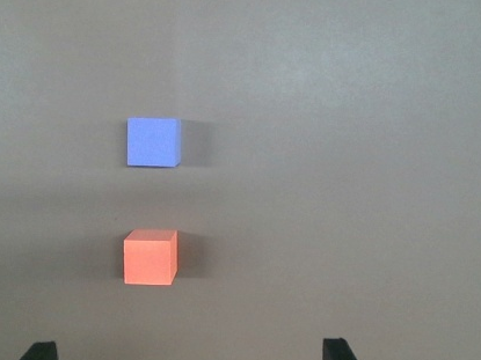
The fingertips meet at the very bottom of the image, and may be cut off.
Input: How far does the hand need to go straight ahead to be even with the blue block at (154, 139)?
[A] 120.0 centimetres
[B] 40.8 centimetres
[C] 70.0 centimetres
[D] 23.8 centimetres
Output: B
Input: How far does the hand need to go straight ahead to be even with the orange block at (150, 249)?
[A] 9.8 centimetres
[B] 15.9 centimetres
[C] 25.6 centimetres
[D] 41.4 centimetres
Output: D
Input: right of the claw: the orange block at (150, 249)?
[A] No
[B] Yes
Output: A
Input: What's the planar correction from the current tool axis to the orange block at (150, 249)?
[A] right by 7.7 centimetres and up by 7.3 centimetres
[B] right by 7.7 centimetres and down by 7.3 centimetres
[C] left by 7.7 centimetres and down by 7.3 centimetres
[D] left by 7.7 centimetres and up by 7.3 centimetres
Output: C
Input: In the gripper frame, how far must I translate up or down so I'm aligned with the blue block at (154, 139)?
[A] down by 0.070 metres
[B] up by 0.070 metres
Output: B
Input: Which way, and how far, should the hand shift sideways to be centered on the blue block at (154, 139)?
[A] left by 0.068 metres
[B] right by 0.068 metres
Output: A
